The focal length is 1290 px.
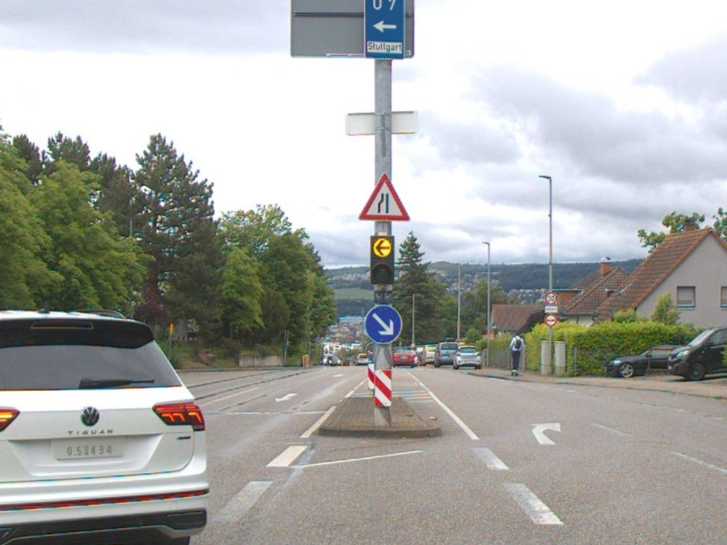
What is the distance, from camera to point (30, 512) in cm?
693

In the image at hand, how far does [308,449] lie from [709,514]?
7.48 metres

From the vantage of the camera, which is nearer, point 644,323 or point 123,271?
point 644,323

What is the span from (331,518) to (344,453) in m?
5.85

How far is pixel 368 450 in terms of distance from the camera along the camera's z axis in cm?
1731

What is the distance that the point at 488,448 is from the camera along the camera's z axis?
17601 millimetres

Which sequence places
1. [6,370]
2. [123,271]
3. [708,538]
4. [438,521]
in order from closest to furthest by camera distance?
[6,370] < [708,538] < [438,521] < [123,271]

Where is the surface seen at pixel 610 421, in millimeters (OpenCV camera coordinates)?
(4562, 2620, 23612)

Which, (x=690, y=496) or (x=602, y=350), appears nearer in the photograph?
(x=690, y=496)

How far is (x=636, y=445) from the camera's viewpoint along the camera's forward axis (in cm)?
1822

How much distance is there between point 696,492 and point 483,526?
11.1 feet

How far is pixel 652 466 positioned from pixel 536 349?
5135 cm

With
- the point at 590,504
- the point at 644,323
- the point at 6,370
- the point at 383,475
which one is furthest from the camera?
the point at 644,323

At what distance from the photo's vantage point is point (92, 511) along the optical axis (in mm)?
7073

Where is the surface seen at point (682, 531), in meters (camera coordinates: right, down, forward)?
(2.51, 1.95, 9.98)

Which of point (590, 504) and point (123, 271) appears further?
point (123, 271)

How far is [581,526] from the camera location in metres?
10.3

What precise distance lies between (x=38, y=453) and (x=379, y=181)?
13.9 m

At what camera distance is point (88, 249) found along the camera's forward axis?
7424 centimetres

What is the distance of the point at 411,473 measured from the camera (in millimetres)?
14199

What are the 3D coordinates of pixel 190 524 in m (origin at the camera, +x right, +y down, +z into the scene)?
(-0.96, 1.34, 7.26)

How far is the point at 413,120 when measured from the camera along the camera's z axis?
69.1ft

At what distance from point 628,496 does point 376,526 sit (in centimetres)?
304
